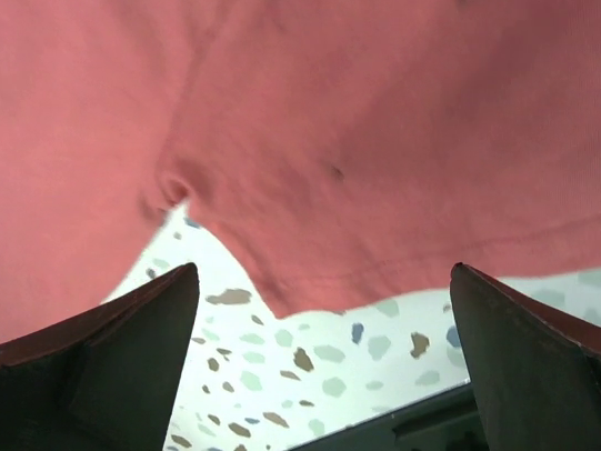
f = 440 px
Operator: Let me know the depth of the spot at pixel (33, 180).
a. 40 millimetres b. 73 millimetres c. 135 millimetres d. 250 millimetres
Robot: d
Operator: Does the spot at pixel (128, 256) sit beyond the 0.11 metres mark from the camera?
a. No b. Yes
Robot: b
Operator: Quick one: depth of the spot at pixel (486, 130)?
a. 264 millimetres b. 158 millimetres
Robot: b
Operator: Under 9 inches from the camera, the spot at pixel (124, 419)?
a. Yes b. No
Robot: a
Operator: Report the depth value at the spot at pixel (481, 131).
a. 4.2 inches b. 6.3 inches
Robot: b
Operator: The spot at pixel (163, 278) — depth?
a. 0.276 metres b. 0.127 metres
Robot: b
